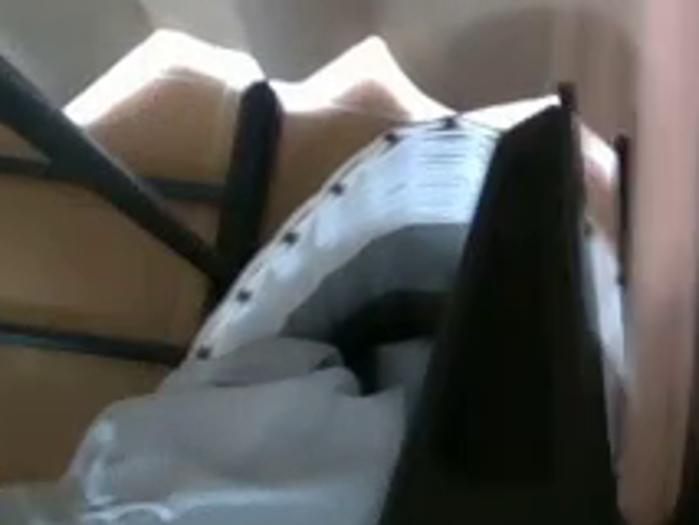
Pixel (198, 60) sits 1032 millimetres from the camera.
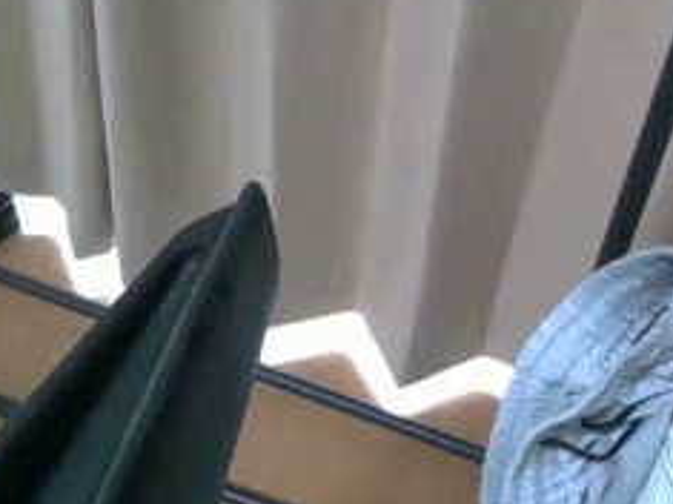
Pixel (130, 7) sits 942 millimetres from the camera.
